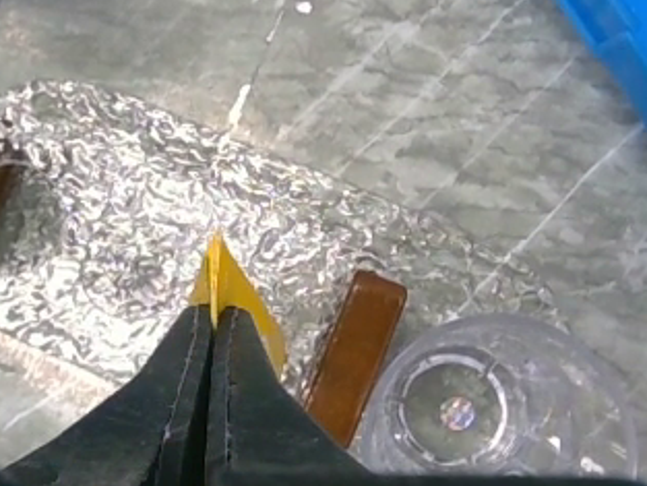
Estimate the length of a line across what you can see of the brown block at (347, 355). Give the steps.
True size ≈ 1.8 cm
Opposite edges: (326, 347), (378, 367)
Apparent size = √((378 − 326)² + (367 − 347)²) = 56 px
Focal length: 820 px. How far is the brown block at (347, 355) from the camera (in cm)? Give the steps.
Depth = focal length × true size ÷ apparent size = 820 × 1.8 ÷ 56 = 26.4 cm
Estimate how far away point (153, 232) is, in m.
0.359
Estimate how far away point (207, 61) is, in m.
0.364
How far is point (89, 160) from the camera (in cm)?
36.4
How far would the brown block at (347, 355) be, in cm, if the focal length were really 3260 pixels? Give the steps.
Depth = focal length × true size ÷ apparent size = 3260 × 1.8 ÷ 56 = 104.8 cm
